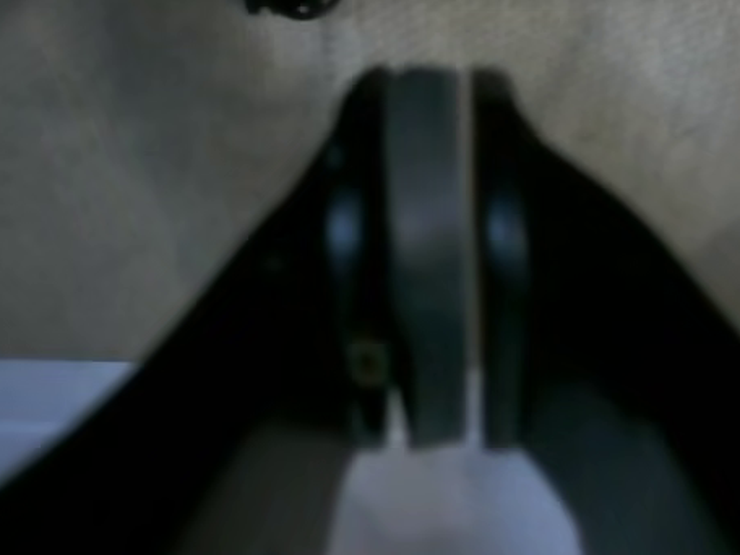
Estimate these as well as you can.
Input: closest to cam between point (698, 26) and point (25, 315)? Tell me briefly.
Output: Looks like point (698, 26).
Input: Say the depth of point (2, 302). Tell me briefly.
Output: Around 112.2 centimetres.
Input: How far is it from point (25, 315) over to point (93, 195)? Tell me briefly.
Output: 25.7 centimetres or so.
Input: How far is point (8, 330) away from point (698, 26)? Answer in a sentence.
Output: I'd say 89.1 centimetres.
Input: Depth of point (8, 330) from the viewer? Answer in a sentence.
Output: I'd estimate 116.5 centimetres.
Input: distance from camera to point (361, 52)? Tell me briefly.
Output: Looks like 80.9 centimetres.
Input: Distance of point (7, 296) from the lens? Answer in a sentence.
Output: I'd say 110.9 centimetres.
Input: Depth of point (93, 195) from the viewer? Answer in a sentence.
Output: That's 95.9 centimetres.
